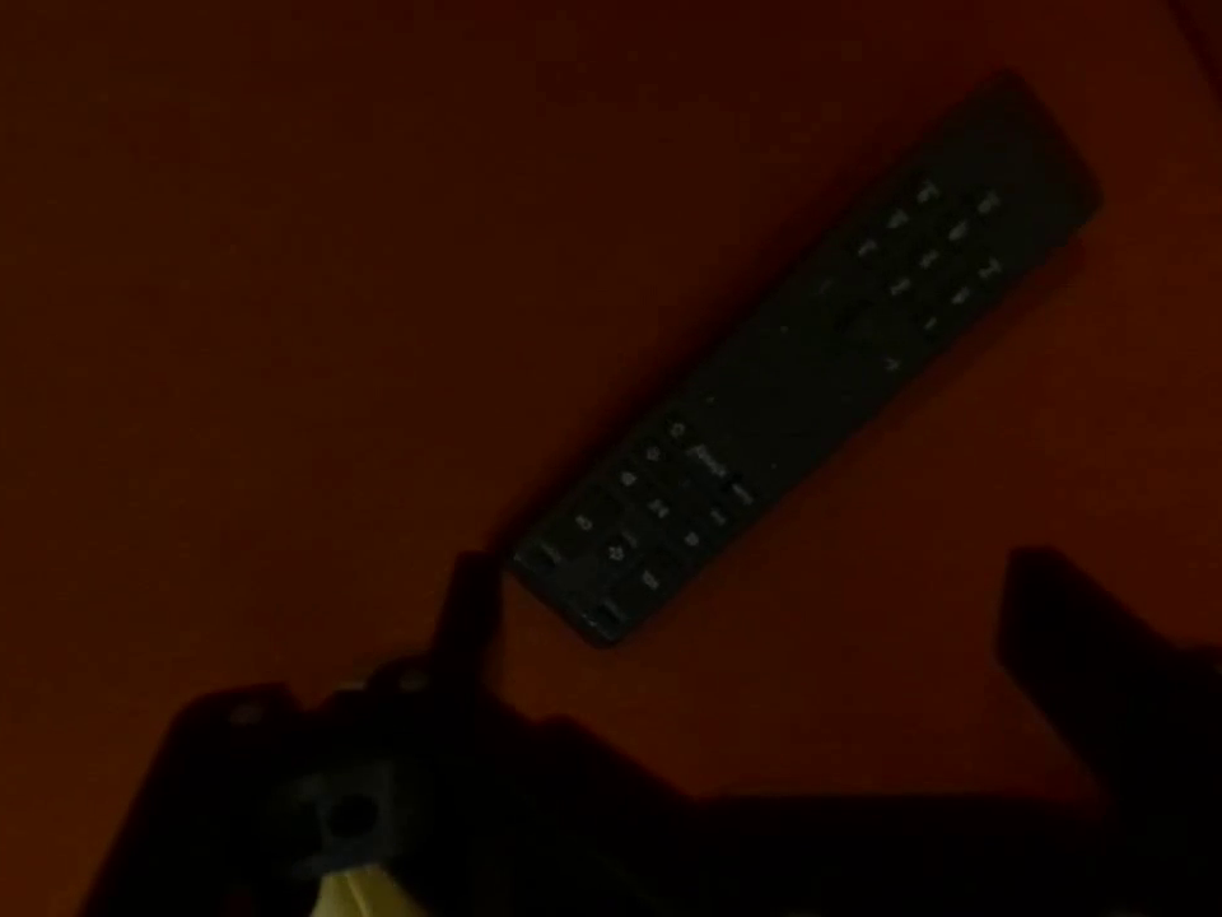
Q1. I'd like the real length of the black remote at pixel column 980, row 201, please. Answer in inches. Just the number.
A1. 7.2

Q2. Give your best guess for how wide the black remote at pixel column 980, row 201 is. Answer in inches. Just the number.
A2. 1.7

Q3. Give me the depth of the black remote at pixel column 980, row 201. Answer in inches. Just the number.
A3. 9.6

